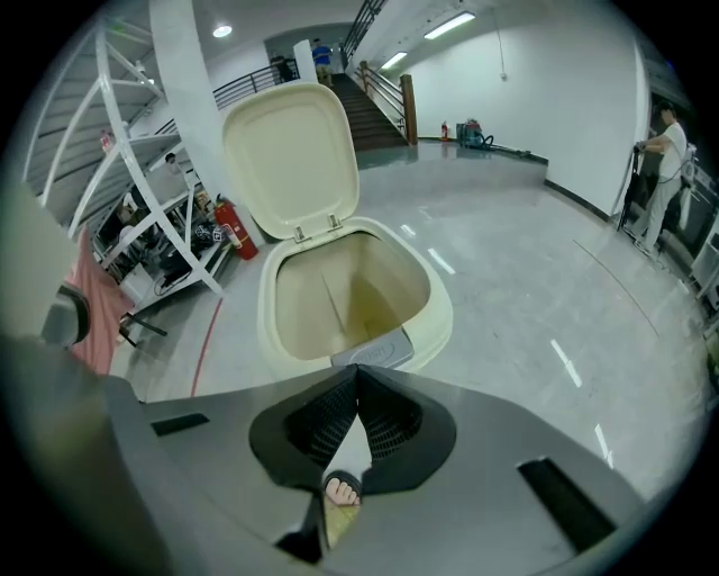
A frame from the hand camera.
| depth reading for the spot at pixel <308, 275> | 14 in |
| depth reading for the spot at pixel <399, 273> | 11 in |
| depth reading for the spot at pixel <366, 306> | 18 in |
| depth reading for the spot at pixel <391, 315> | 16 in |
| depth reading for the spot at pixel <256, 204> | 9 in |
